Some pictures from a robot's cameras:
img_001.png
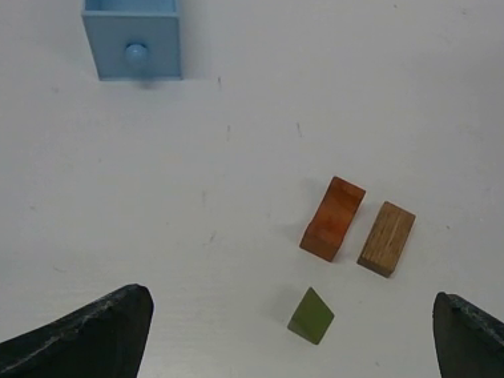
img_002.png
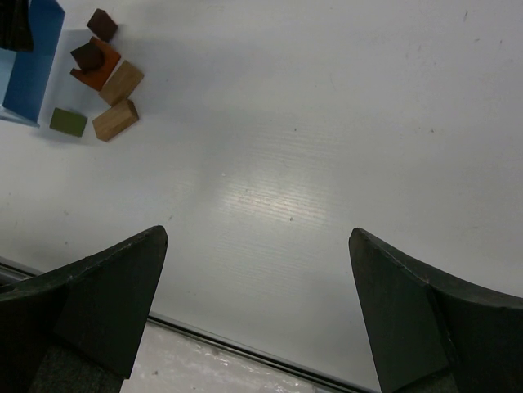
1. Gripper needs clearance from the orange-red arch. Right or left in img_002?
Right
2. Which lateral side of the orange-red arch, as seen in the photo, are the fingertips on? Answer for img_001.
Left
